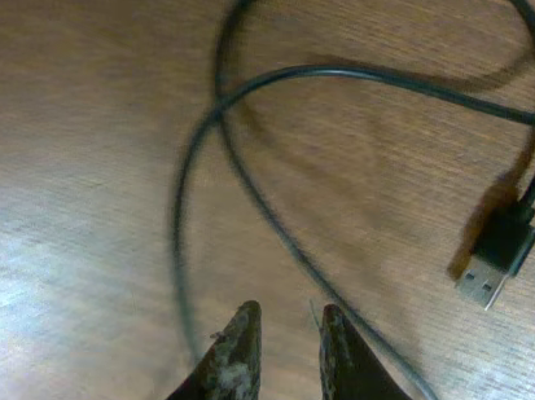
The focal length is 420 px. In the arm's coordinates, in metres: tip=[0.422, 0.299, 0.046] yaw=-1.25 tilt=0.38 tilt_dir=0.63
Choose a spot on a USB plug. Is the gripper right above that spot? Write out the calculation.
USB plug: at (507, 240)
Going straight down, the gripper lands at: (312, 260)
Offset right in the picture ≈ 0.062 m
Offset up in the picture ≈ 0.011 m
Picture right, in the arm's axes = (cos(yaw), sin(yaw)) = (cos(-1.25), sin(-1.25)) = (0.315, -0.949)
Picture up, in the arm's axes = (-sin(yaw), cos(yaw)) = (0.949, 0.315)
Move = offset right × picture right + offset up × picture up = 0.062 × (0.315, -0.949) + 0.011 × (0.949, 0.315) = (0.030, -0.055) m
New position = tip + move = (0.422, 0.299) + (0.030, -0.055) = (0.452, 0.244) m
Distance to move = √(0.030² + (-0.055)²) = 0.063 m
Lined up (within 0.02 m)? 0.063 ≥ 0.02, so no
